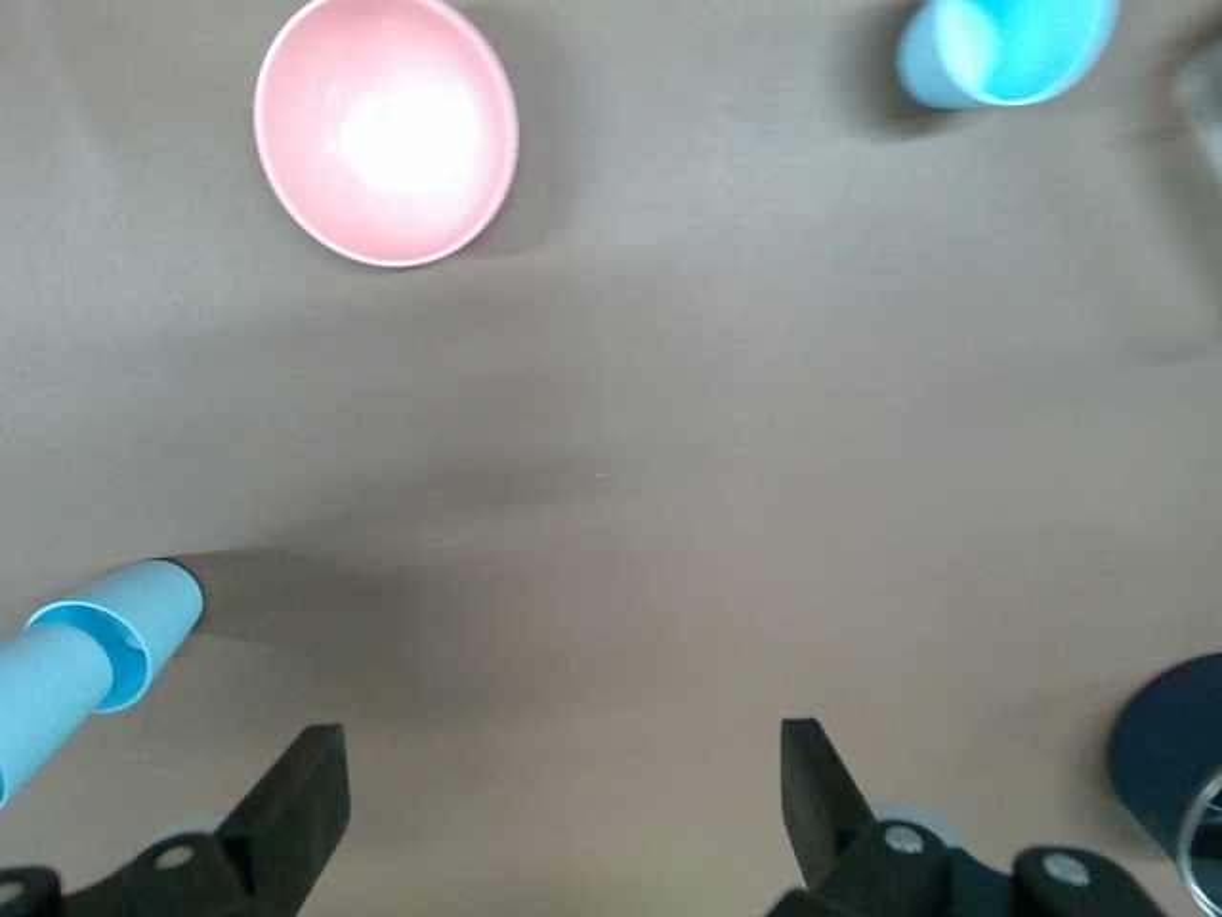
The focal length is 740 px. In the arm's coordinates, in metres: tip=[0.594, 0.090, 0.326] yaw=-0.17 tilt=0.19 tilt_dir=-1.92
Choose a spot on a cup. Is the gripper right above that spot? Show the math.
Cup: at (999, 48)
Where the gripper would land: (610, 404)
Gap right in the image ≈ 0.218 m
Gap up in the image ≈ 0.202 m
Image right, in the arm's axes = (cos(yaw), sin(yaw)) = (cos(-0.17), sin(-0.17)) = (0.986, -0.169)
Image up, in the arm's axes = (-sin(yaw), cos(yaw)) = (0.169, 0.986)
Move = gap right * image right + gap up * image up = 0.218 * (0.986, -0.169) + 0.202 * (0.169, 0.986) = (0.249, 0.162) m
Target = tip + move = (0.594, 0.090) + (0.249, 0.162) = (0.843, 0.252) m
Distance to move = sqrt(0.249^2 + 0.162^2) = 0.297 m
Lined up (within 0.02 m)? 0.297 >= 0.02, so no
